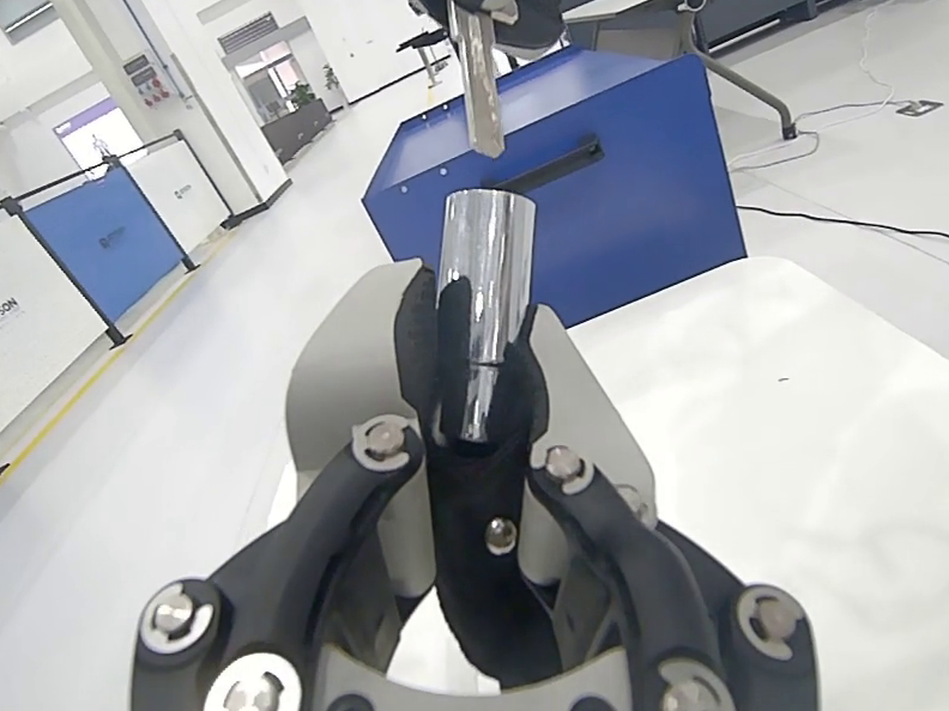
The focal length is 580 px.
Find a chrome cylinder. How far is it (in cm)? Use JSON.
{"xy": [483, 302], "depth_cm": 11.4}
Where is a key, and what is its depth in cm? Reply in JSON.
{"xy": [476, 92], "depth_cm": 12.5}
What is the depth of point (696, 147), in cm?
64.5
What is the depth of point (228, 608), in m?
0.070
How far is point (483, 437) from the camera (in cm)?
10.8
